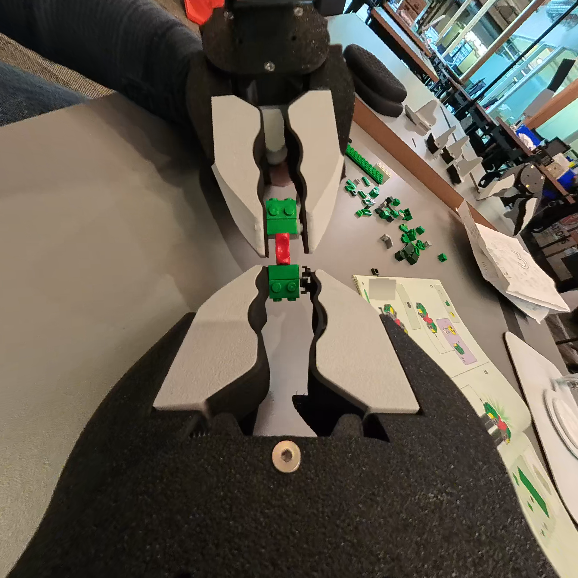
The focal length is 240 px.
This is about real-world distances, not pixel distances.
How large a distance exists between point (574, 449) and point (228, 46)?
533 mm

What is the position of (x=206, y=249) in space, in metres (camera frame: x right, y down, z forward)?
(-0.058, -0.028, 0.171)

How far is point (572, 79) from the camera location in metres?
3.839

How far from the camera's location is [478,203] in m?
0.570

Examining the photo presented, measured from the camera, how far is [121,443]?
5.5cm

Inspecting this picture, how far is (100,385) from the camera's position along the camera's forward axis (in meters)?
0.109

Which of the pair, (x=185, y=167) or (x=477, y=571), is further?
(x=185, y=167)

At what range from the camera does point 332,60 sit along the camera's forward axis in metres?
0.141

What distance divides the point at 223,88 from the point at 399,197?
0.357m

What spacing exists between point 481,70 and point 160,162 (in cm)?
717.4

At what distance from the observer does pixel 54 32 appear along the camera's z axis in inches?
6.87

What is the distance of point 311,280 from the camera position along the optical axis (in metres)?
0.125

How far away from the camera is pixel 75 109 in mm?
168

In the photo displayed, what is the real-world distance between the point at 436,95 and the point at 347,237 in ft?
21.074

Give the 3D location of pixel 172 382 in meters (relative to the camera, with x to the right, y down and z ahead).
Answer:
(-0.033, 0.026, 0.068)

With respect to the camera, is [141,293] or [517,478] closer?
[141,293]

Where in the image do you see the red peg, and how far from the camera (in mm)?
(282, 248), 125 mm

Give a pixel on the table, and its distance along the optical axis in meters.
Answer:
[93, 250], 0.133 meters

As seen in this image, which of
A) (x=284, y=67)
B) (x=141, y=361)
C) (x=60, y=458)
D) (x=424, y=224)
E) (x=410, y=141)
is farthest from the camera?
(x=410, y=141)
